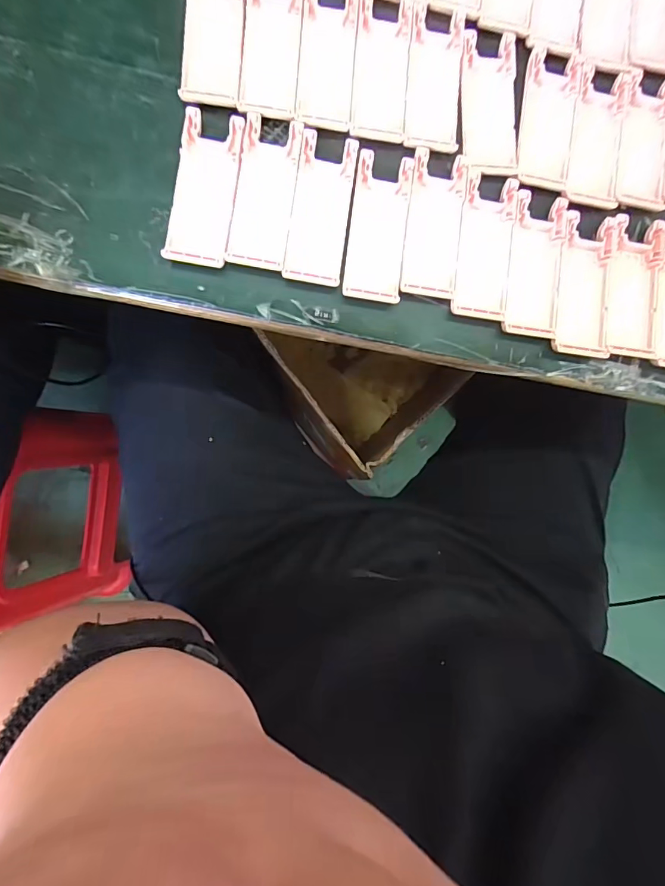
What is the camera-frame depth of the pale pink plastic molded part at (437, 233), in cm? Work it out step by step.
Opposite edges: (427, 150), (410, 294)
Real size across the line of sight ≈ 10.4 cm
Size in the image = sqrt((427 - 410)^2 + (294 - 150)^2) = 145 px
Focal length ≈ 440 px
Depth = focal length * real size / size in the image = 440 * 10.4 / 145 = 31.6 cm
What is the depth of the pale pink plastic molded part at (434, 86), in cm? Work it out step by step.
Opposite edges: (425, 3), (416, 147)
Real size across the line of sight ≈ 10.6 cm
Size in the image = sqrt((425 - 416)^2 + (147 - 3)^2) = 144 px
Depth = focal length * real size / size in the image = 440 * 10.6 / 144 = 32.4 cm
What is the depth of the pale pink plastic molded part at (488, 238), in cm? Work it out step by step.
Opposite edges: (509, 178), (491, 320)
Real size across the line of sight ≈ 10.4 cm
Size in the image = sqrt((509 - 491)^2 + (320 - 178)^2) = 143 px
Depth = focal length * real size / size in the image = 440 * 10.4 / 143 = 32.0 cm
